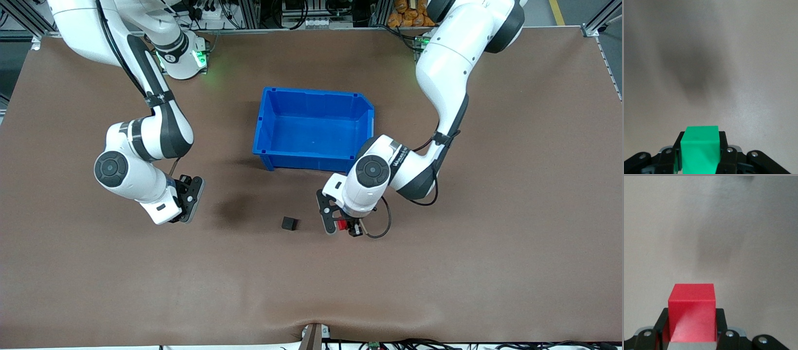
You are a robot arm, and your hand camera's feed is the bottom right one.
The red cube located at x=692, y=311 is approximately 3.5 centimeters in width.
